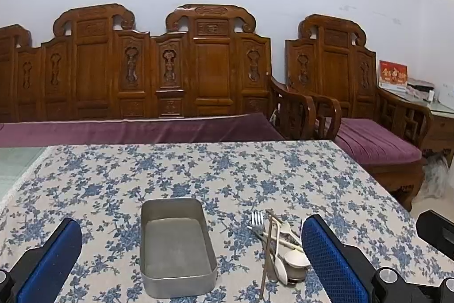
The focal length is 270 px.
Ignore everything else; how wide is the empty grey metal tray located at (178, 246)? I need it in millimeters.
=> 138 mm
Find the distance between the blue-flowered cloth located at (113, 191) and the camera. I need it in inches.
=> 26.3 in
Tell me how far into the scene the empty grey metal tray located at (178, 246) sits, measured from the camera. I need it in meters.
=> 0.499 m
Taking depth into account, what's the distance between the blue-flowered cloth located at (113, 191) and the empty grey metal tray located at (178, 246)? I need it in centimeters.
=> 25.5 cm
